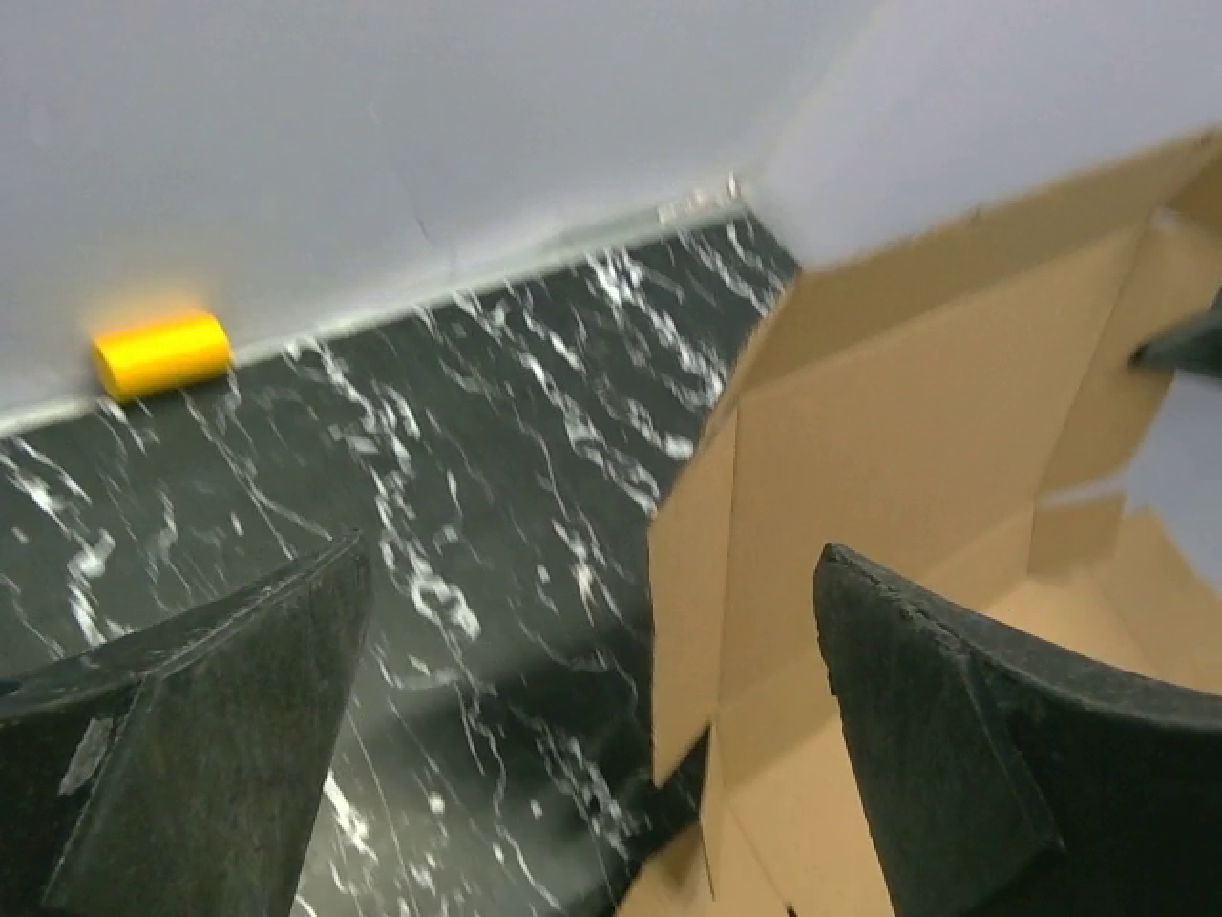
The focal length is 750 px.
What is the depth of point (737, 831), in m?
0.380
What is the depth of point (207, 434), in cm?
38.8
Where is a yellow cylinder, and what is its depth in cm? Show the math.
Pixel: (155, 358)
Endpoints: (154, 323), (171, 387)
Size in the image = √((171 − 154)² + (387 − 323)²) = 66 px
Real size ≈ 3.4 cm
Distance = focal length × real size / size in the image = 750 × 3.4 / 66 = 38.6 cm
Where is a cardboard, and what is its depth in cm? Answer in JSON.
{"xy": [923, 409], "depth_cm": 31.8}
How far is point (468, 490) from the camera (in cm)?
44.2
